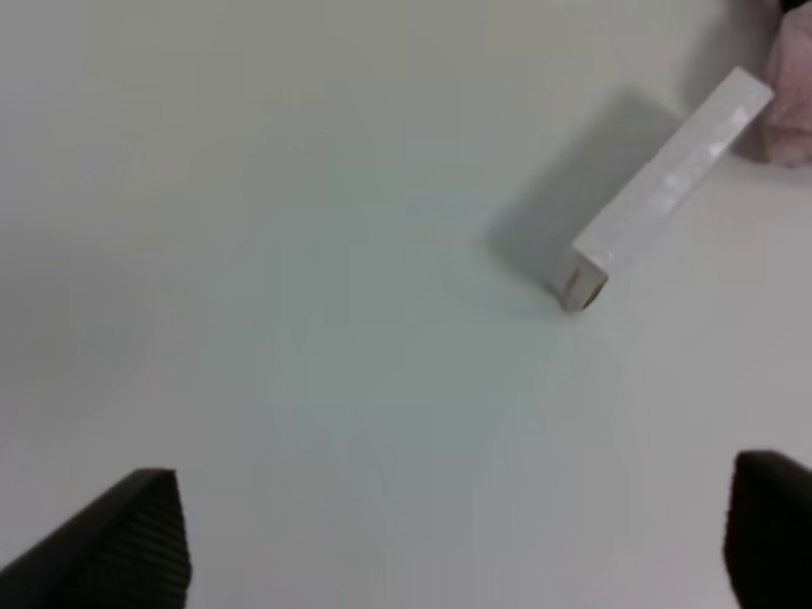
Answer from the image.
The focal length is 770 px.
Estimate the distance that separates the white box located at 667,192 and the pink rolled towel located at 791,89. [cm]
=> 10.7
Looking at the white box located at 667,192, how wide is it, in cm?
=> 2.9
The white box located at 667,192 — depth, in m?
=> 0.442
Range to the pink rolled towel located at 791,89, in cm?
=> 46.6
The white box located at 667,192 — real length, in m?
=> 0.173
